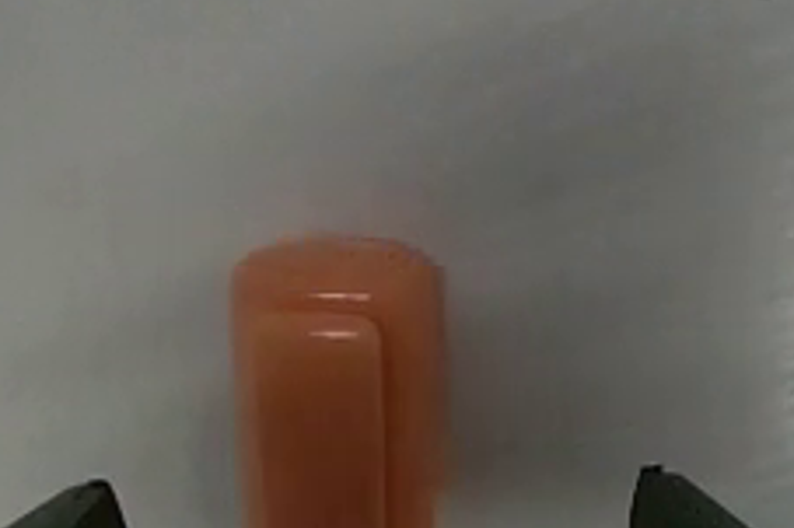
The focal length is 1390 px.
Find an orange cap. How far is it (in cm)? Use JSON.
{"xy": [341, 428], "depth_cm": 16.0}
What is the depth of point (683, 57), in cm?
15.6
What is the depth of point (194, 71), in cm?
16.3
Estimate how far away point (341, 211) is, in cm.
16.7
